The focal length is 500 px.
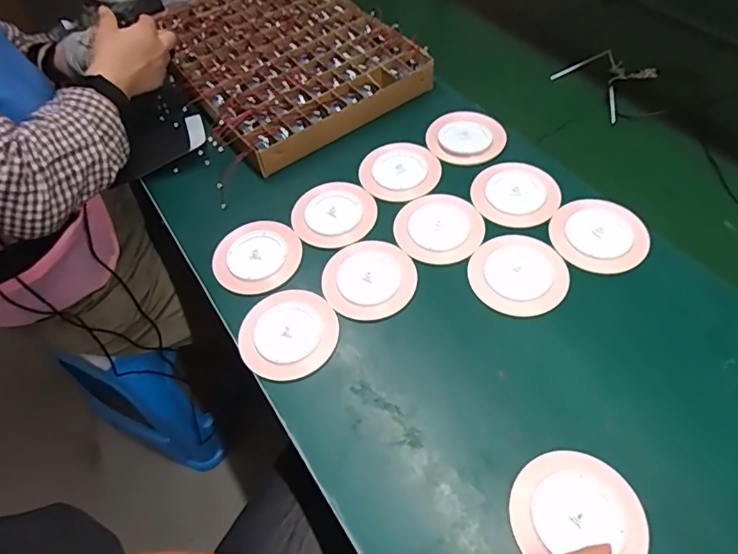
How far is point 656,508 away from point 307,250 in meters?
0.419

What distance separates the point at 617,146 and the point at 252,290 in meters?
0.493

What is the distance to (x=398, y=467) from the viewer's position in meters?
0.434

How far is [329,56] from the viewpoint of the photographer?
74.0 cm

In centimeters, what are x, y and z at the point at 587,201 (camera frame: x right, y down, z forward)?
(25.0, -8.7, 57.2)

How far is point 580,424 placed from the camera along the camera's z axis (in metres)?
0.458

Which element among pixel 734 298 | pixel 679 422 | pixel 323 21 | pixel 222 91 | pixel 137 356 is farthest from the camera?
pixel 137 356

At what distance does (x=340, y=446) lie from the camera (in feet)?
1.457

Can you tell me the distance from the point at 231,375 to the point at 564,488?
0.706 meters

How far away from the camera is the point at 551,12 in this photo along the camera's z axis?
1.271 metres

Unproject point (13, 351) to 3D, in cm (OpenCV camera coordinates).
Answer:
(-100.1, 20.9, 140.7)

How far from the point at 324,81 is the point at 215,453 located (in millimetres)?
874

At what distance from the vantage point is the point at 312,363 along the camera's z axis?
1.617 feet

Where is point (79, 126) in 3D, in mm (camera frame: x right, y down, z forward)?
(-310, -161, 535)

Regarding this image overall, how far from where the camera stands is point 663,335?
48.1cm

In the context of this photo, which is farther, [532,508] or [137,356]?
[137,356]

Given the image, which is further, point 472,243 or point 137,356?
point 137,356

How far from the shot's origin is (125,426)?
1.117 m

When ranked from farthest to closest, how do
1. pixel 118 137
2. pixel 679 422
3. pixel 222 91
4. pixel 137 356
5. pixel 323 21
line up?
1. pixel 137 356
2. pixel 323 21
3. pixel 222 91
4. pixel 118 137
5. pixel 679 422

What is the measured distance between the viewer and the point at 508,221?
576 mm

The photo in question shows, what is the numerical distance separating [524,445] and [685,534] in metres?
0.145

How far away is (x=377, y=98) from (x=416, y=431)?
44.0 cm

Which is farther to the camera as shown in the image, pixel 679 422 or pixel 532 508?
pixel 679 422
